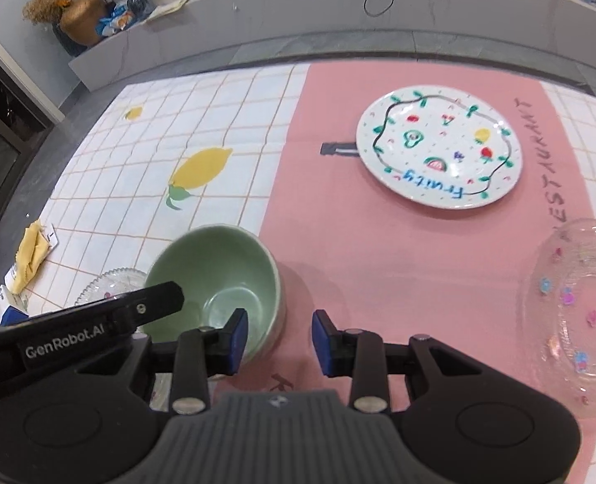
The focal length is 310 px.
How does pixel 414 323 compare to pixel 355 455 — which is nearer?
pixel 355 455

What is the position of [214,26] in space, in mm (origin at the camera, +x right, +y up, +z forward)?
(-369, 998, 1140)

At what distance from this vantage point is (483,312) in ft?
0.572

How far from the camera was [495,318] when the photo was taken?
0.170 m

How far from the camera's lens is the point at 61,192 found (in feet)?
1.215

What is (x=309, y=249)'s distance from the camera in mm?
227

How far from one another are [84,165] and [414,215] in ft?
1.476

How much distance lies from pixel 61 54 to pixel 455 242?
2.452 meters

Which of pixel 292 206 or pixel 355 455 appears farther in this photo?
pixel 292 206

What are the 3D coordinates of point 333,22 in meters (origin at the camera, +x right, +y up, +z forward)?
(0.158, 0.900, 1.037)

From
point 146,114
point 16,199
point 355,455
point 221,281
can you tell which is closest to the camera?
point 355,455

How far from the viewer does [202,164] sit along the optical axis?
0.979 feet

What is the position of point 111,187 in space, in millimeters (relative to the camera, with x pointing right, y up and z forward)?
(-229, 68, 331)

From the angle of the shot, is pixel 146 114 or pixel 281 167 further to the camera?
pixel 146 114

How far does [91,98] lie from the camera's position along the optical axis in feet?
5.102

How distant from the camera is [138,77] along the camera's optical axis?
1.423 m

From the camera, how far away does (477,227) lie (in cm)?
20.0

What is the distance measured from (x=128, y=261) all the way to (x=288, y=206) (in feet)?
0.535

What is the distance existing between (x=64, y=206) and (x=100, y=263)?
0.164 m

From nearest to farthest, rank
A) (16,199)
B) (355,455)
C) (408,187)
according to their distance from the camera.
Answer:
(355,455) → (408,187) → (16,199)

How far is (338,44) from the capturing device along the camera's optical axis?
103.8 cm

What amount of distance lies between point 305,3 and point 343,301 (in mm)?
1264

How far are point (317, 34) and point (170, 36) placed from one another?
73.9 cm
